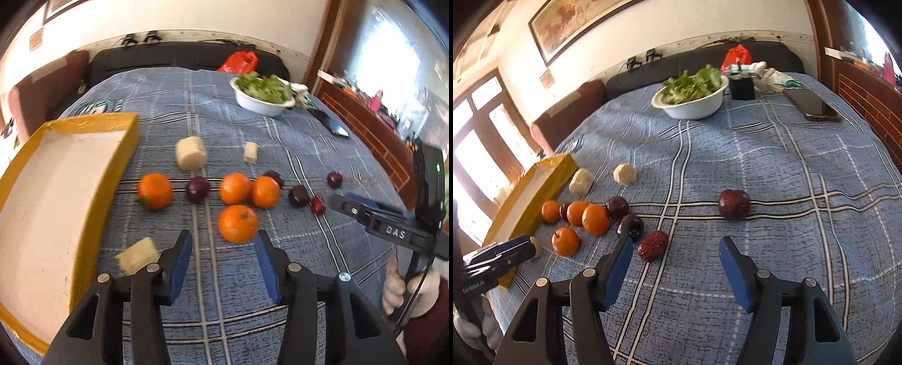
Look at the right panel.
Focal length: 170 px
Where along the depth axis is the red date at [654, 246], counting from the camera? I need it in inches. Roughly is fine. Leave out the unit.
6
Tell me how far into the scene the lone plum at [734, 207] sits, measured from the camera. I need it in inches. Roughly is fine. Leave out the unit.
5
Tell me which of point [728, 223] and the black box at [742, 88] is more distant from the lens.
black box at [742, 88]
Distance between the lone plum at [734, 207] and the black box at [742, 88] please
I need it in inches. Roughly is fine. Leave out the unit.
11
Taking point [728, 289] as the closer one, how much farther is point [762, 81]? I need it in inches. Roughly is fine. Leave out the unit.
7
